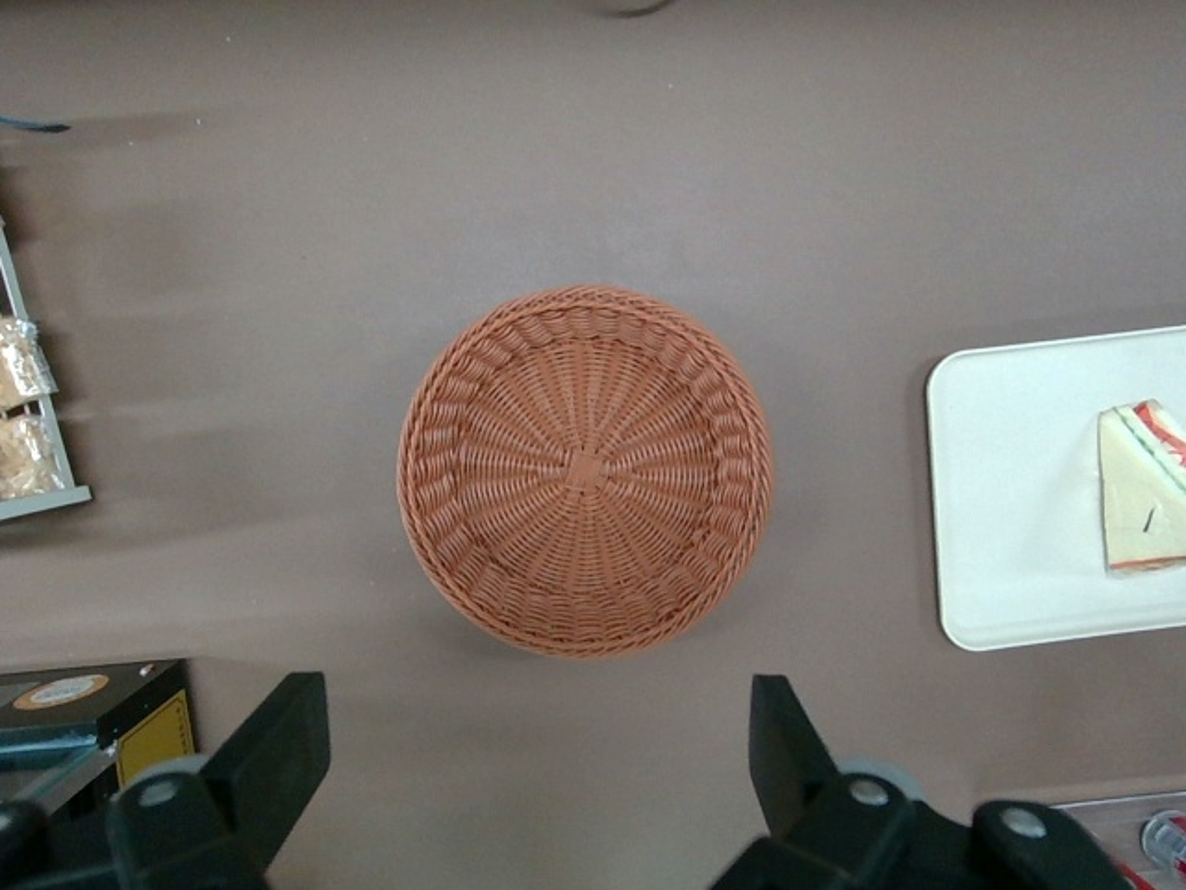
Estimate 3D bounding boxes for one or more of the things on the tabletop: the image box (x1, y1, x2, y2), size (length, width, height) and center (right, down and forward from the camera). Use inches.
- round wicker basket: [398, 286, 773, 658], [11.1, 11.1, 2.3], [-0.2, 0.9, 23.1] in

